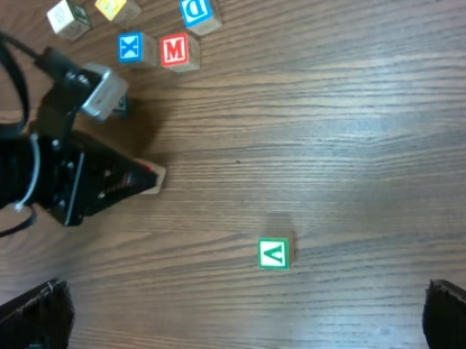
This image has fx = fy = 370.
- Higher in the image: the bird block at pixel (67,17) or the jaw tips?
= the bird block at pixel (67,17)
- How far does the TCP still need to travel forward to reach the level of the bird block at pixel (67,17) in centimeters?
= 36.4
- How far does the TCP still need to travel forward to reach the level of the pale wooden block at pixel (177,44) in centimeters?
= 31.0
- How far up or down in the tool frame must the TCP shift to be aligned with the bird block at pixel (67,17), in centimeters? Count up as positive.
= 5.4
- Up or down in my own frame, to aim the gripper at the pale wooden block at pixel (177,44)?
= up
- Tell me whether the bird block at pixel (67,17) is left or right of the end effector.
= left
